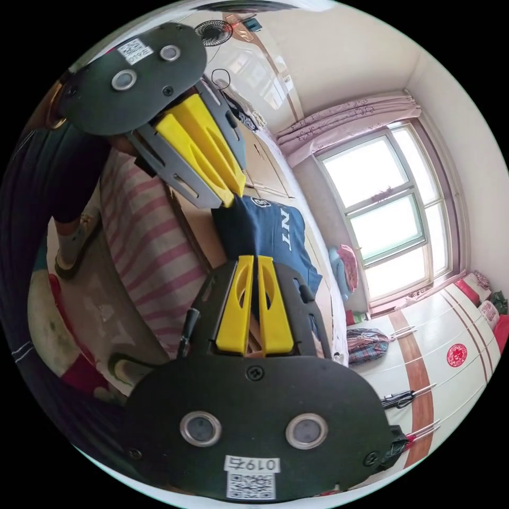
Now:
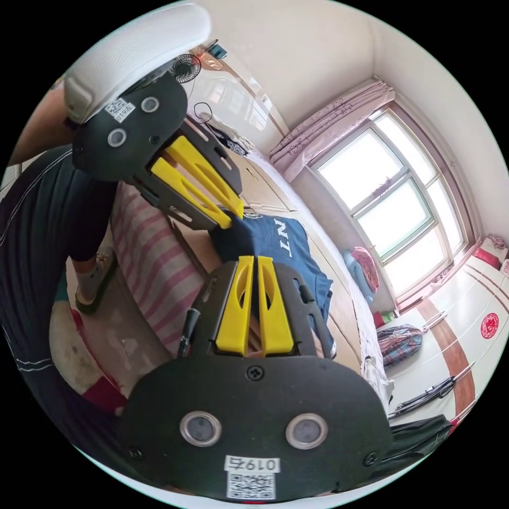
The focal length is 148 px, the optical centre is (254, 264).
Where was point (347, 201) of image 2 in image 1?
[344, 199]
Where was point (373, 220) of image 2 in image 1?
[365, 223]
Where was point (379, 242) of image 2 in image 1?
[365, 245]
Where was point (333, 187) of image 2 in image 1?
[333, 183]
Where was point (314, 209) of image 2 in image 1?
[310, 199]
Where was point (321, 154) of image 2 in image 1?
[330, 147]
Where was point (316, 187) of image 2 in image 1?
[317, 178]
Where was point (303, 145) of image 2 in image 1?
[314, 133]
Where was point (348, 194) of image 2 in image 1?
[346, 193]
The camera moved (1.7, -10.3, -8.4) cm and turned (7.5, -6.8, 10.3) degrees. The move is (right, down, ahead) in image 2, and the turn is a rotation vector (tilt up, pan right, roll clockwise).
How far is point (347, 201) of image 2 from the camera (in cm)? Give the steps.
Match in image 1: (344, 199)
Lens distortion: too large to triangulate
Depth by eye ~ 599.9 cm
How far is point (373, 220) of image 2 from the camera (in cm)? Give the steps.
Match in image 1: (365, 223)
Lens distortion: too large to triangulate
Depth by eye ~ 535.3 cm
